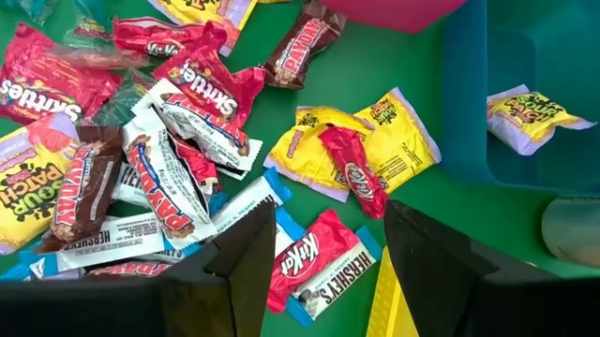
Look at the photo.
Which edge of the image, right or left, is the gripper closer to than the yellow Sour Patch pack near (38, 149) is?

right

On a slide of this picture viewed from its reverse side, which way from the red candy near (328, 240) is the yellow Sour Patch pack, left or right?

right

If a horizontal line sweeps down the photo from its top edge, which would it touch first, the yellow Sour Patch pack or the red candy near (328, 240)?

the yellow Sour Patch pack

